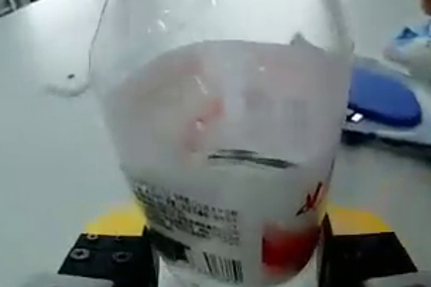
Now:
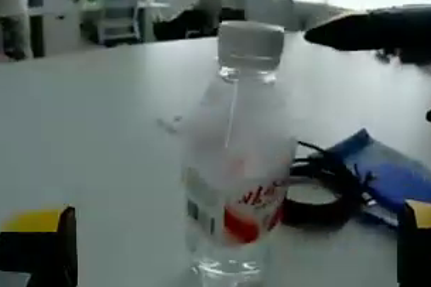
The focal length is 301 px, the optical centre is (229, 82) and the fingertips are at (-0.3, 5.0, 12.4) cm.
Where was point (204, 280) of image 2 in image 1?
out of view
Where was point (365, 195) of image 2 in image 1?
[347, 110]
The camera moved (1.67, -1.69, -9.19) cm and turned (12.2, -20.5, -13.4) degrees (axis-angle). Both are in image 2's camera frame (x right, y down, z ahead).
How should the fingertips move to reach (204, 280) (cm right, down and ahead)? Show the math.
In image 1: out of view, so can't triangulate
Estimated depth ≈ 18.0 cm
Right of the camera ≈ -1.8 cm
Down from the camera ≈ 14.1 cm
From the fingertips = (right, down, depth) − fingertips = (-1.8, 14.1, 18.0) − (-0.3, 5.0, 12.4) = (-1.5, 9.1, 5.6) cm
Would closing now pinch that exact spot? no
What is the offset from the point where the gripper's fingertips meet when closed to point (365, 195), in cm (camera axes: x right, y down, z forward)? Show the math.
In image 1: (347, 110)
Lens distortion: too large to triangulate
Estimated depth ≈ 28.1 cm
Right of the camera ≈ 14.5 cm
Down from the camera ≈ 12.1 cm
From the fingertips = (right, down, depth) − fingertips = (14.5, 12.1, 28.1) − (-0.3, 5.0, 12.4) = (14.8, 7.1, 15.7) cm
Would closing now pinch that exact spot? no
